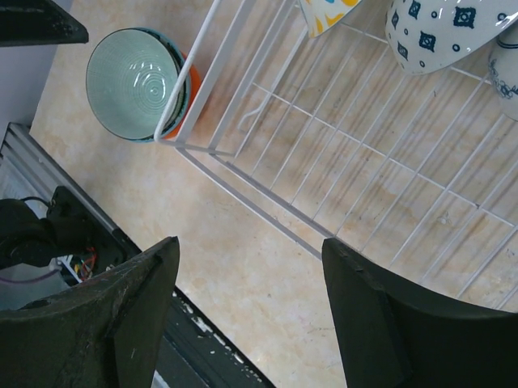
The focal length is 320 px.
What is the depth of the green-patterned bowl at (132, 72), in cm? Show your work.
True span ≈ 11.2 cm
Edge pixels: (107, 128), (148, 34)
Span in the image = √((148 − 107)² + (128 − 34)²) = 103 px
Distance from the camera = focal length × true span / span in the image = 320 × 11.2 / 103 = 34.8 cm
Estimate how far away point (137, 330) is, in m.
0.095
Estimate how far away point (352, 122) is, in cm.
32.8
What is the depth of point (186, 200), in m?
0.430
